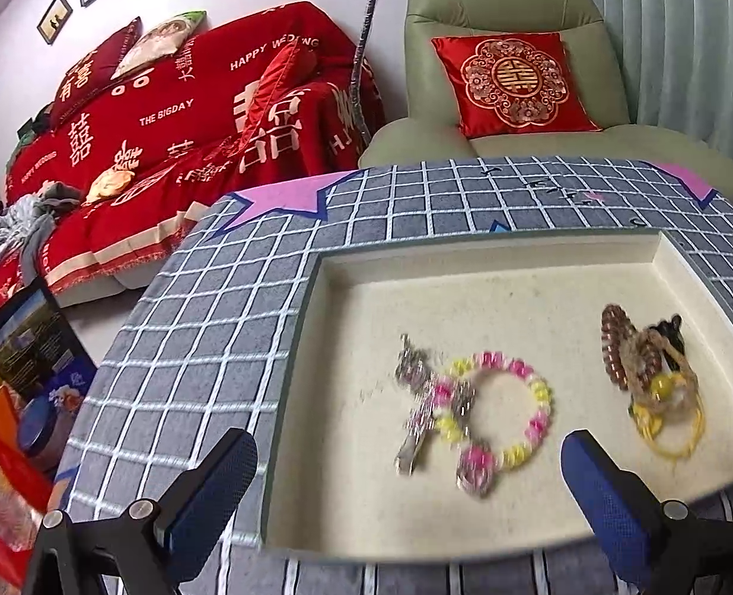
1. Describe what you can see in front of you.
My gripper is over a shallow cream tray holding a beaded bracelet and some other jewellery, on a table with a checked cloth, with a red-covered sofa and a green armchair behind it.
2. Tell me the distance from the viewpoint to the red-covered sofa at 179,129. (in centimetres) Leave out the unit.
134.3
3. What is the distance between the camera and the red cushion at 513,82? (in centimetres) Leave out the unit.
83.9
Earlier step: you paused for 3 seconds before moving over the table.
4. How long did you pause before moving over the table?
I paused for 3 seconds.
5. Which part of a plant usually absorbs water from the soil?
The roots
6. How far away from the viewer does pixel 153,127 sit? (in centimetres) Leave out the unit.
134.5
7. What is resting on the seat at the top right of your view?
It is a decorative cushion with a round gold pattern.
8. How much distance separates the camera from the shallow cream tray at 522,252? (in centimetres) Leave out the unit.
26.2
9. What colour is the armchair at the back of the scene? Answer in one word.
Green
